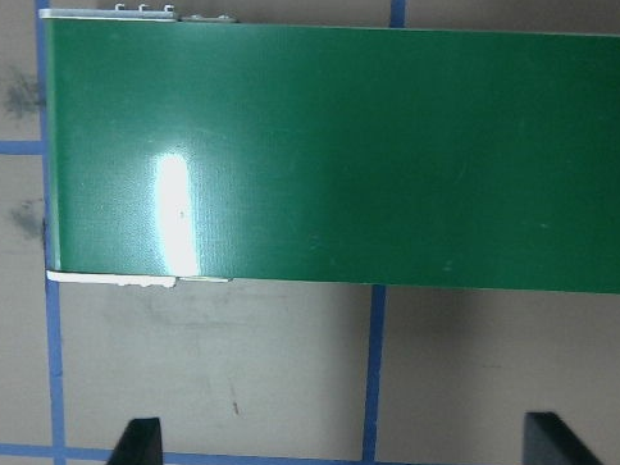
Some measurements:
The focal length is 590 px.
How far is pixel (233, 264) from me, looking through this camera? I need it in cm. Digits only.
36.2

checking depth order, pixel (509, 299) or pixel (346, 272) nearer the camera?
pixel (346, 272)

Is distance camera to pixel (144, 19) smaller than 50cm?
Yes

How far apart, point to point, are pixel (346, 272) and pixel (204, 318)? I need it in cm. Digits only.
13.4

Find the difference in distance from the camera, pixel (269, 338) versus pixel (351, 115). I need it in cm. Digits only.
9.8

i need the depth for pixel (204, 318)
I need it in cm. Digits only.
44.2

